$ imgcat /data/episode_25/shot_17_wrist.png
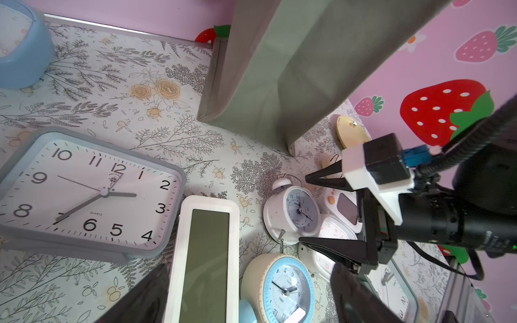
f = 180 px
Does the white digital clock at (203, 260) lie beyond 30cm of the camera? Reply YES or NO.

NO

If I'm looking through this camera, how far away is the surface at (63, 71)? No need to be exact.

25cm

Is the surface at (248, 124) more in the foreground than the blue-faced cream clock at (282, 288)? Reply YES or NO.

NO

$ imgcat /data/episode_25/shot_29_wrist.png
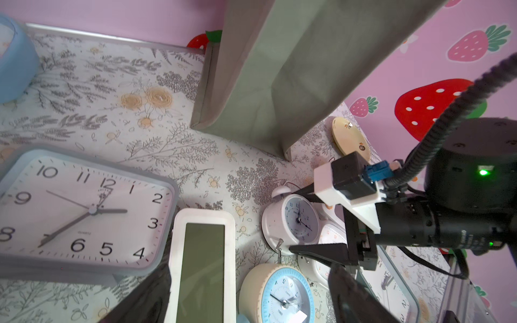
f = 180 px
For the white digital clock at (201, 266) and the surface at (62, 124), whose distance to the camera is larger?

the surface at (62, 124)

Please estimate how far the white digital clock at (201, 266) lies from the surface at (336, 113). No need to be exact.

55cm

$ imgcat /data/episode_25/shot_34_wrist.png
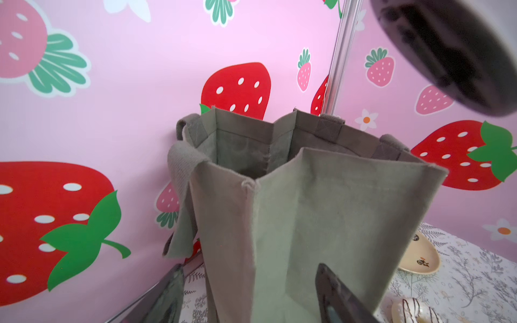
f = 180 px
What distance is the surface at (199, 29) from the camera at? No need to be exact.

25cm

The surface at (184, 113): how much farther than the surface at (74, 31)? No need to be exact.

10cm

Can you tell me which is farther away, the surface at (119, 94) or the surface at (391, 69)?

the surface at (391, 69)

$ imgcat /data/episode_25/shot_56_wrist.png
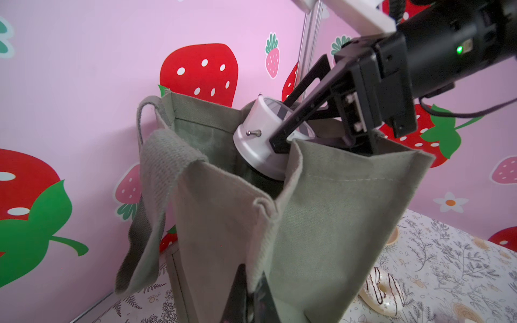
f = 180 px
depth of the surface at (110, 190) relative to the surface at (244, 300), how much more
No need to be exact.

19cm

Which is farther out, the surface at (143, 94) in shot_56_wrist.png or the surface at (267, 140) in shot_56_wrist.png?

the surface at (143, 94) in shot_56_wrist.png

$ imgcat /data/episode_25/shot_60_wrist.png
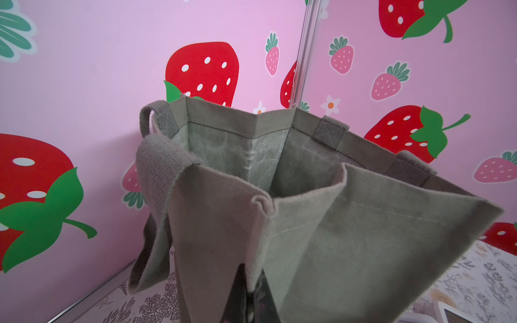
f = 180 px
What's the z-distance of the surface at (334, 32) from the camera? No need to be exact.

53cm

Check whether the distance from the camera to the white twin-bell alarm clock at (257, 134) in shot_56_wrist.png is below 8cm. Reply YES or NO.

NO

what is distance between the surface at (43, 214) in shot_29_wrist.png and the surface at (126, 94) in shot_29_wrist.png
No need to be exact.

18cm

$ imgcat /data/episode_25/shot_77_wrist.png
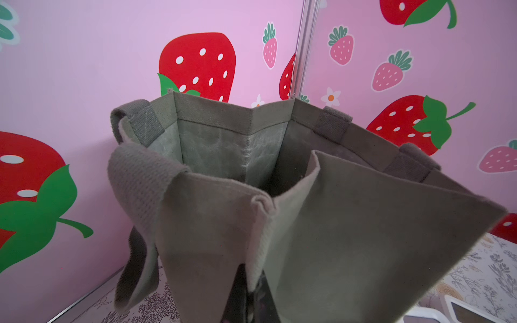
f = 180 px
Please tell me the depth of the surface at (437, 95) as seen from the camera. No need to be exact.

45cm

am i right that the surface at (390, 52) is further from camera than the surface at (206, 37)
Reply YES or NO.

YES

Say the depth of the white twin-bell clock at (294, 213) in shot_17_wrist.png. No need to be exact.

28cm

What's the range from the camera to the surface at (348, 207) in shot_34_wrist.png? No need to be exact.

14cm

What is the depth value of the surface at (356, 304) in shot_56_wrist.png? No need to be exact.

30cm

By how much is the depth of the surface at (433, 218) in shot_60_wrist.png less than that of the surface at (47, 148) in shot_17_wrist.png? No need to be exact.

9cm

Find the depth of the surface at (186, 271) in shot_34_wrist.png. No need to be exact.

36cm

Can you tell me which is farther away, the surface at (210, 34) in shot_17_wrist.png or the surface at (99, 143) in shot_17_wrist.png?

the surface at (210, 34) in shot_17_wrist.png

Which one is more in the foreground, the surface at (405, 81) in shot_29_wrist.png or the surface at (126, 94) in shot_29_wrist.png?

the surface at (126, 94) in shot_29_wrist.png

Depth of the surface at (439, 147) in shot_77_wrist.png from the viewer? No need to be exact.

49cm

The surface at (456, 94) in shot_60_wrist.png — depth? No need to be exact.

44cm

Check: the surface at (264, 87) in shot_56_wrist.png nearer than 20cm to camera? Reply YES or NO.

NO

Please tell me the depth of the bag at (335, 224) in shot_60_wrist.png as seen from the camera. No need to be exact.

12cm

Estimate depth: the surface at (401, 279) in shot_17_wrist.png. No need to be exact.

35cm

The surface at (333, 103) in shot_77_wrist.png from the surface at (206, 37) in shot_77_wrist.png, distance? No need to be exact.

45cm

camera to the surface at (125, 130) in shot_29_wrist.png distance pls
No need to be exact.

26cm

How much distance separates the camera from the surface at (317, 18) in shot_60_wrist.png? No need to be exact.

54cm

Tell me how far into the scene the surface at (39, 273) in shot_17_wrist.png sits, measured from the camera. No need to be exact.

17cm

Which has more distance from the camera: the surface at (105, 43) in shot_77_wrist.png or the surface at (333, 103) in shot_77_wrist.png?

the surface at (333, 103) in shot_77_wrist.png

